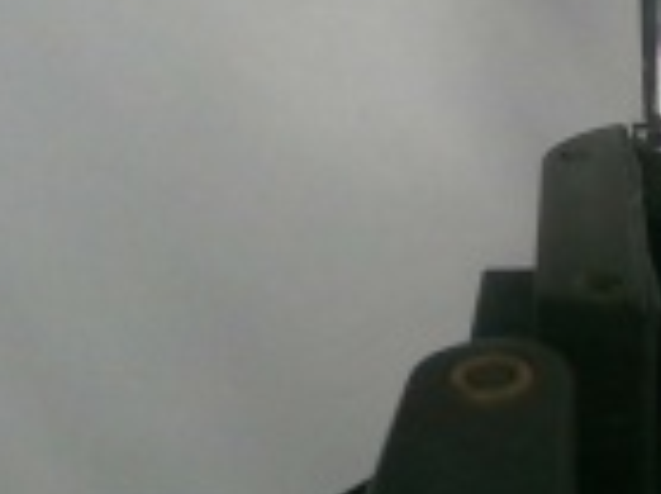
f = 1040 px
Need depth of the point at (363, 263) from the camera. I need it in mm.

I'd estimate 162 mm.

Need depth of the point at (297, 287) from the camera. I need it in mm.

I'd estimate 164 mm.

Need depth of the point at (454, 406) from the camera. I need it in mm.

I'd estimate 68 mm.

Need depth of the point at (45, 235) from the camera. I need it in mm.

I'd estimate 179 mm.

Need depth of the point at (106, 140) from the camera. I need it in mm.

I'd estimate 179 mm.

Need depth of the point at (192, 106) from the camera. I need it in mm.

I'd estimate 176 mm.

